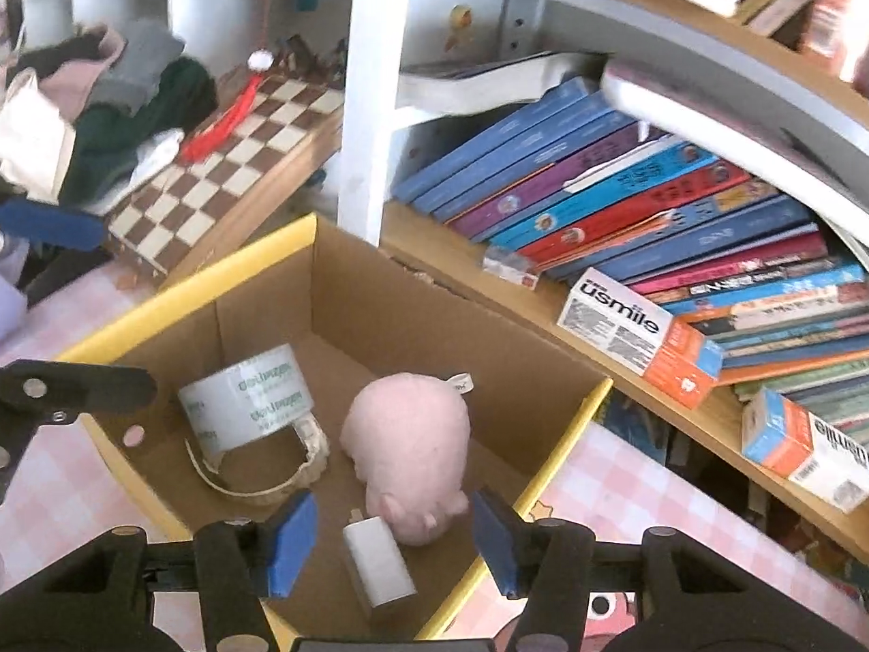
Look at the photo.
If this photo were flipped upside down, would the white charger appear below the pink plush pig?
No
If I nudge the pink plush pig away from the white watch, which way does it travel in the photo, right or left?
Right
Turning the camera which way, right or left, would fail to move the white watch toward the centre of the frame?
Right
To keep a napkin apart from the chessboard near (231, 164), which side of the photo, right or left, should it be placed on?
Right
